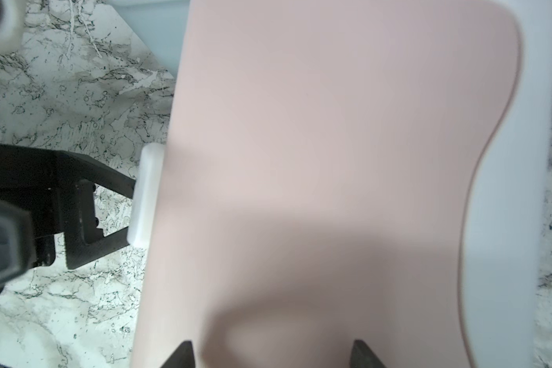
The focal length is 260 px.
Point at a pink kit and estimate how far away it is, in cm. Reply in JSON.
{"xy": [313, 145], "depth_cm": 10.5}
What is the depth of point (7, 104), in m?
0.303
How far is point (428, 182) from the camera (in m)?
0.100
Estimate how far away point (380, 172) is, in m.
0.102
